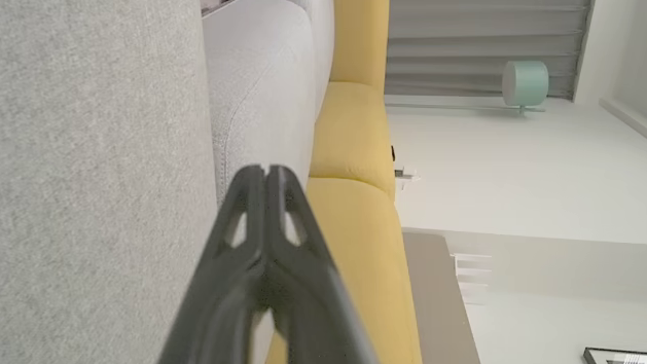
the depth at the point at (x=374, y=85)?
(A) 4.5 ft (B) 18.7 ft (C) 9.2 ft (D) 2.2 ft
(C) 9.2 ft
If you stretched a string from the point at (x=477, y=310) straight to the point at (x=374, y=85), how long would it be?
(A) 2.9 ft (B) 9.0 ft (C) 4.3 ft (D) 6.2 ft
(C) 4.3 ft
Depth reading at the point at (x=16, y=262)?
(A) 0.7 ft (B) 0.4 ft (C) 0.5 ft
(C) 0.5 ft
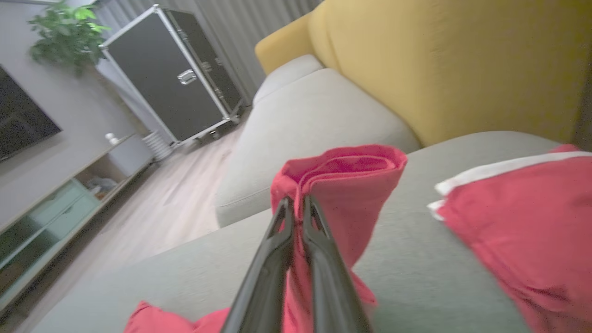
the depth at the point at (x=399, y=38)?
(A) 1.5 ft (B) 0.3 ft (C) 0.7 ft
(A) 1.5 ft
If you stretched a string from the point at (x=440, y=37) straight to the point at (x=291, y=102), how long would it be?
(A) 4.4 ft (B) 2.1 ft
(B) 2.1 ft
Depth reading at the point at (x=150, y=215)?
(A) 3.9 ft (B) 5.6 ft
(B) 5.6 ft
